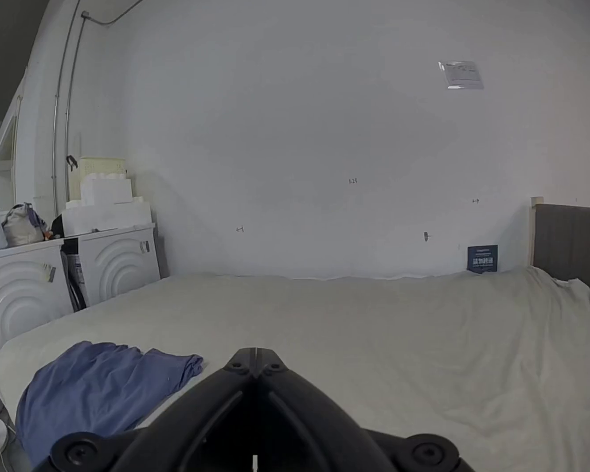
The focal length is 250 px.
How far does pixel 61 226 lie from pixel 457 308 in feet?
6.034

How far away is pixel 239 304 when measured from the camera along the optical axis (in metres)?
0.897

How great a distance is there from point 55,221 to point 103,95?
141.1cm

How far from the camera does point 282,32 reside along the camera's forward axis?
115.7 cm

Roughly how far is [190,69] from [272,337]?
66.33 inches

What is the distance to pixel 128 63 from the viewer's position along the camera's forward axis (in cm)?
150.1

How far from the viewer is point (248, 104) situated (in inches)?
50.45

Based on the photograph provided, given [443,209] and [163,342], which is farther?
[443,209]

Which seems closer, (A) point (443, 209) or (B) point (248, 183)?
(A) point (443, 209)

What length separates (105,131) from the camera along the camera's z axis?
5.372 ft

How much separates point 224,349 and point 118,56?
2.579 metres

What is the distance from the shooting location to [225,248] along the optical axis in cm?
143.4

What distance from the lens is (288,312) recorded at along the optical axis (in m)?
0.810

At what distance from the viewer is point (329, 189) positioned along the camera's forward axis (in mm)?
1222

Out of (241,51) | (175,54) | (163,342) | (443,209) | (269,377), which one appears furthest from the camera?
(175,54)

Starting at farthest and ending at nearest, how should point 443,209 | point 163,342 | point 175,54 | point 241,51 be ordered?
1. point 175,54
2. point 241,51
3. point 443,209
4. point 163,342

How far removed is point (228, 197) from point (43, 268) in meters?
1.052

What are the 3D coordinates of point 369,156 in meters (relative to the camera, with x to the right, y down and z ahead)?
(0.365, -0.376, 1.146)

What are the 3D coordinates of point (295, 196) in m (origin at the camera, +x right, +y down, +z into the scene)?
(0.004, -0.203, 1.276)

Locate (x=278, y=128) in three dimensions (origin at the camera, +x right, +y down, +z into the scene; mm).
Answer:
(-75, -569, 1254)

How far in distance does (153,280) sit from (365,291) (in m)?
1.262

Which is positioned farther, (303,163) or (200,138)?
(200,138)

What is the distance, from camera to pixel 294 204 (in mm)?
1282
